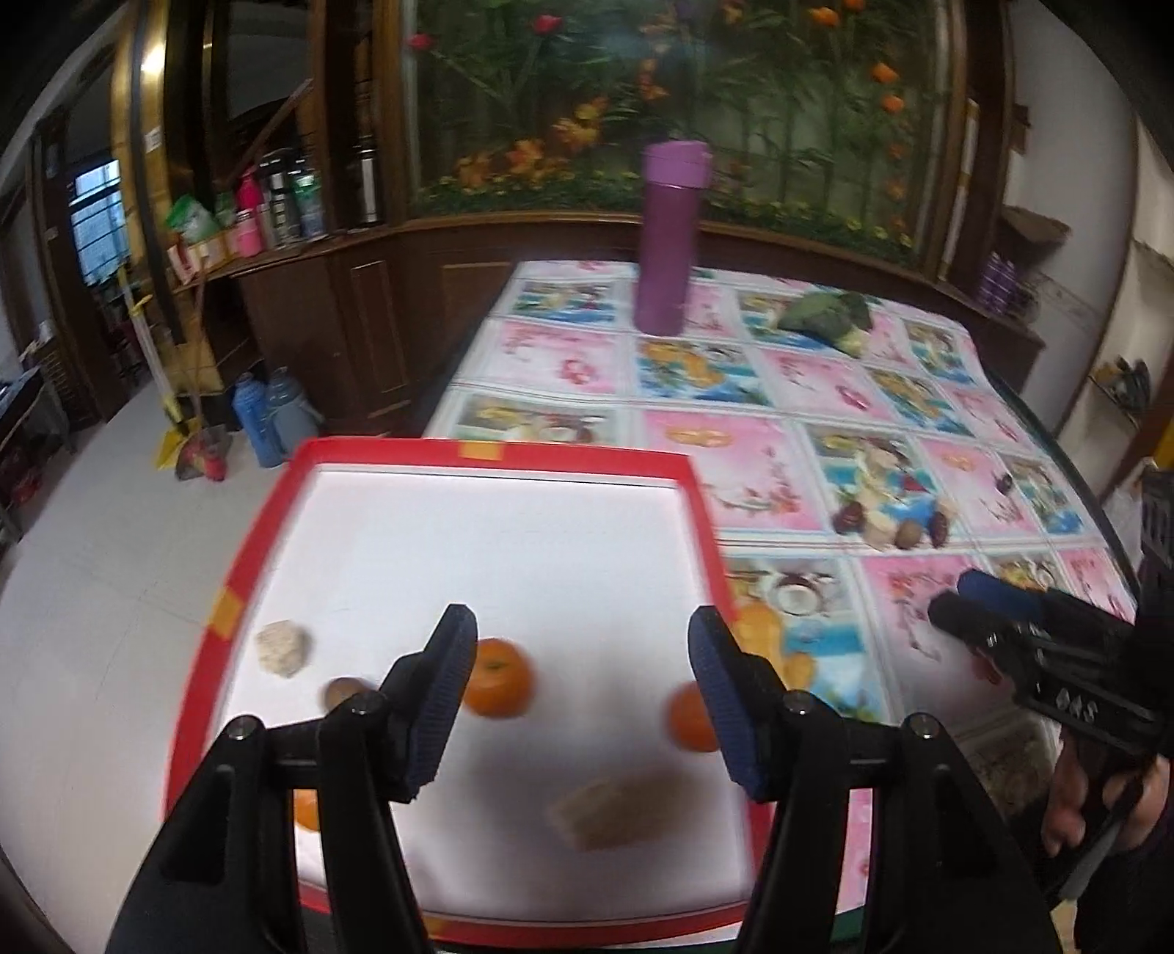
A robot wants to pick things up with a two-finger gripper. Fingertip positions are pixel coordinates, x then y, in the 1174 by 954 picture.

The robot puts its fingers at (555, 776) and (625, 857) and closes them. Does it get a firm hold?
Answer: Yes

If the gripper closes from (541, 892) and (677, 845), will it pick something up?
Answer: No

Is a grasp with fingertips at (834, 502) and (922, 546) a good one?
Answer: Yes

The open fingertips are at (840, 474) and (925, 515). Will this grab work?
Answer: No

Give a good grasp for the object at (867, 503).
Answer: [[831, 504], [922, 551]]

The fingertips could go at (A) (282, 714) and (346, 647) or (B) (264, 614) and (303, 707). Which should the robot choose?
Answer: B

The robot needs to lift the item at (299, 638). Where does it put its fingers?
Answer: [[258, 687], [317, 622]]

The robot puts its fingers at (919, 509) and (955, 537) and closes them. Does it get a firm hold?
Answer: Yes

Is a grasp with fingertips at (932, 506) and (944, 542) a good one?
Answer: No

